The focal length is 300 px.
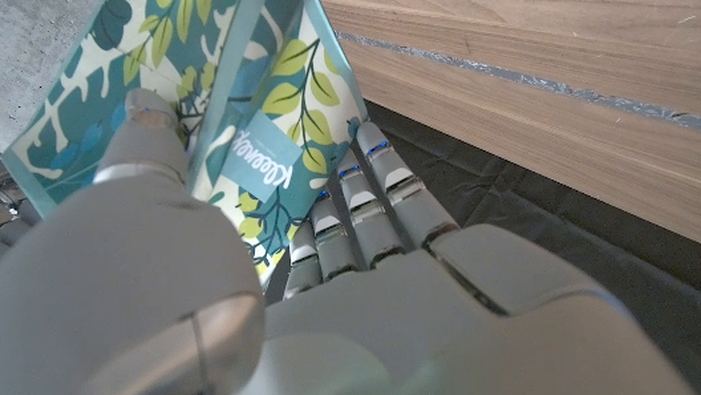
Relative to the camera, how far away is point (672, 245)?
1.506ft

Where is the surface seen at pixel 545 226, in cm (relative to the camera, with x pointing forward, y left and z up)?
(53.9, -34.0, -4.8)

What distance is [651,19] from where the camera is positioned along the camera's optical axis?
0.219 meters

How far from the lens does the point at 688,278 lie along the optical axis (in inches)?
17.43

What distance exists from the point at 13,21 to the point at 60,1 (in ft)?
0.313

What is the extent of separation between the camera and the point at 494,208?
586 millimetres

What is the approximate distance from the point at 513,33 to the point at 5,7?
936 mm

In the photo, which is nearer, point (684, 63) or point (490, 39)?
point (684, 63)

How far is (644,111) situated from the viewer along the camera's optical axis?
29.3 cm

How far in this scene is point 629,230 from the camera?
485mm

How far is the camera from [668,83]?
25.4 cm

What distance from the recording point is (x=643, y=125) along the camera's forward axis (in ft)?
1.020

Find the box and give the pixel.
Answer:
[248, 115]

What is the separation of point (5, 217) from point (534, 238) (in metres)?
0.666

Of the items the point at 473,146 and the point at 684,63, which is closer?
the point at 684,63

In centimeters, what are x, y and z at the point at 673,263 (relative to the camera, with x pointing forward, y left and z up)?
(45.3, -46.5, -8.8)

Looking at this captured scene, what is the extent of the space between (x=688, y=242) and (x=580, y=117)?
0.919 ft

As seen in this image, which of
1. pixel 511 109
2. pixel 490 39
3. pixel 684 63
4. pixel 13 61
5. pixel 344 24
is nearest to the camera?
pixel 684 63
